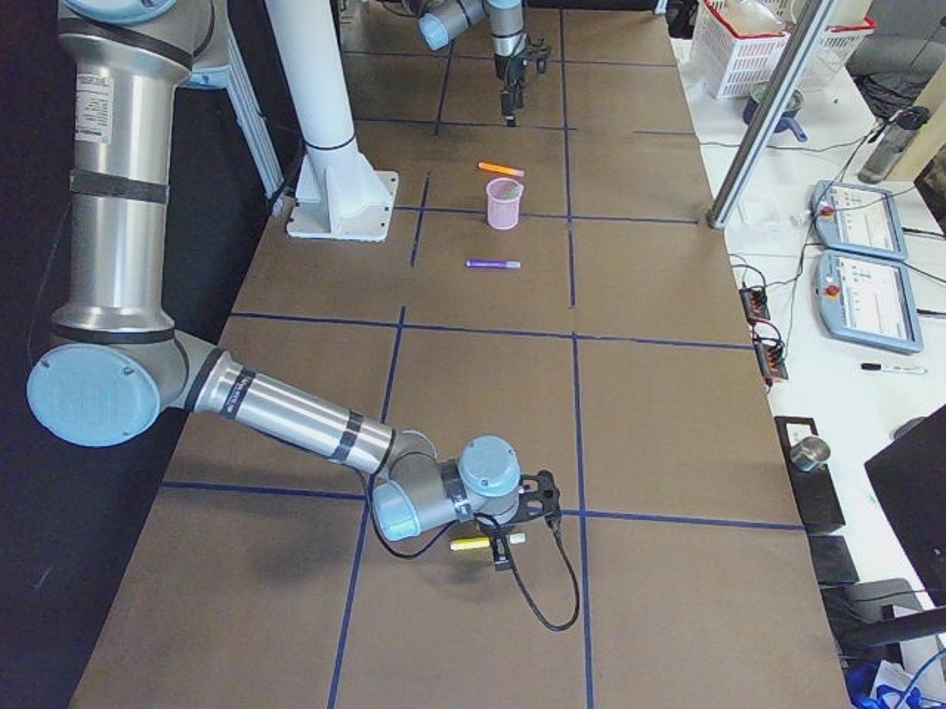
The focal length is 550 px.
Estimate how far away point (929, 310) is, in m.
1.411
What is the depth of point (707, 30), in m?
1.961
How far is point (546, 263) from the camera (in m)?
1.366
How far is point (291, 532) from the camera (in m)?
0.985
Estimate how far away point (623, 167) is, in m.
1.587
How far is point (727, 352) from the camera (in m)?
1.212
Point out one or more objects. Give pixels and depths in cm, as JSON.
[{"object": "yellow highlighter pen", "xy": [475, 542], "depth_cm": 97.0}, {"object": "aluminium frame post", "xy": [806, 24], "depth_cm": 102.9}, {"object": "black box under cup", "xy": [815, 492], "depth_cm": 106.7}, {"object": "purple highlighter pen", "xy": [472, 262], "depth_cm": 136.6}, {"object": "pink mesh pen holder", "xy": [503, 203], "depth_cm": 138.9}, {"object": "black monitor", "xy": [908, 476], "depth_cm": 91.0}]
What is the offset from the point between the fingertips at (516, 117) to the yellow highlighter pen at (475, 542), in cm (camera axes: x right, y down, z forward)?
-11.1, 94.8, -45.8
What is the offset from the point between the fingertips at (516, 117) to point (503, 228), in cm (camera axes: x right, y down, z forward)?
-3.4, 28.8, 0.9
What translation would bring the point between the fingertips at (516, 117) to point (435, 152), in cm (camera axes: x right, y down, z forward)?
-22.6, 2.2, 19.9
